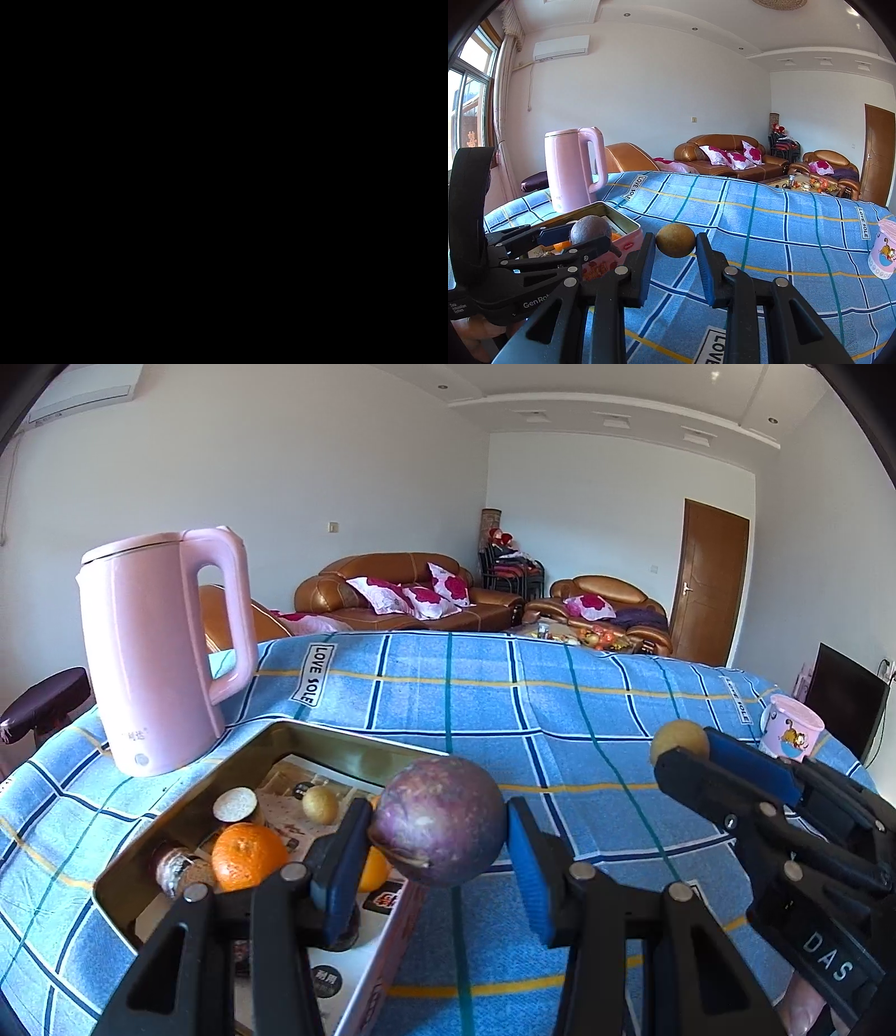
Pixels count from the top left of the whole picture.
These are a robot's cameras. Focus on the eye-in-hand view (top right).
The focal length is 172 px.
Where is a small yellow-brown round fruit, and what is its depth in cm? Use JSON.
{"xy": [675, 243], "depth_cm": 11.4}
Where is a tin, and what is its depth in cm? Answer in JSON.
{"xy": [627, 224], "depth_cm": 29.3}
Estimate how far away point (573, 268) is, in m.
0.09
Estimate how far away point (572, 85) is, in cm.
163.6
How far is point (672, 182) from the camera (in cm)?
45.5
